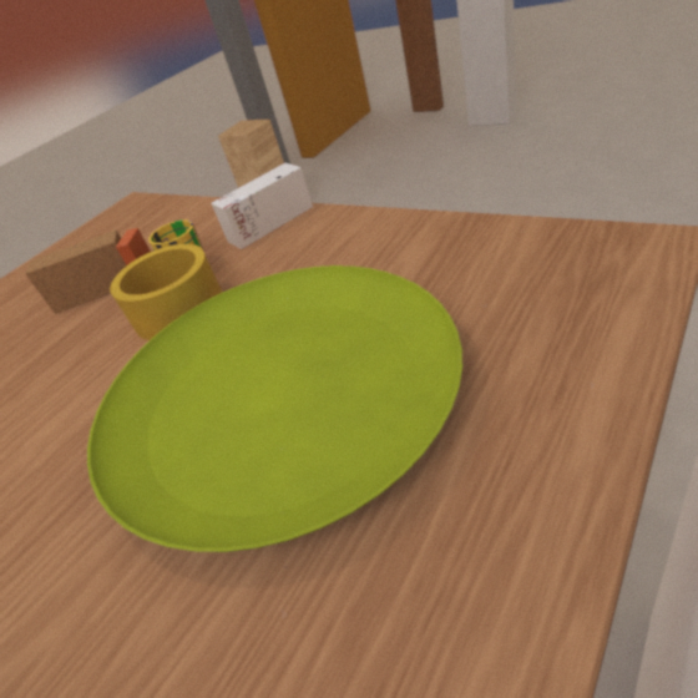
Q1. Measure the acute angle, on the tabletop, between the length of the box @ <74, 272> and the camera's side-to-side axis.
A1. 17 deg.

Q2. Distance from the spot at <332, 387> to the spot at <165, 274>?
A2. 25.8 centimetres.

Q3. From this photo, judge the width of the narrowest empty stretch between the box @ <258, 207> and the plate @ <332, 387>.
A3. 11.8 centimetres.

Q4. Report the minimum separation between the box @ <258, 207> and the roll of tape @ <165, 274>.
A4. 6.5 centimetres.

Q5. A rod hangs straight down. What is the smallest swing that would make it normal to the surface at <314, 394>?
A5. 0 deg.

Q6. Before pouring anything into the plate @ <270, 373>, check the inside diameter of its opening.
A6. 27.4 centimetres.

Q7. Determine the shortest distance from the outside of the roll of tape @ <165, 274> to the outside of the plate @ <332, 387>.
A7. 0.6 centimetres.

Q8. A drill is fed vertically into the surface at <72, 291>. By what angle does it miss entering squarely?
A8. 90 deg.

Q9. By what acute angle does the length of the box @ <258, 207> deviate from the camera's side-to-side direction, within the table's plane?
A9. 40 deg.

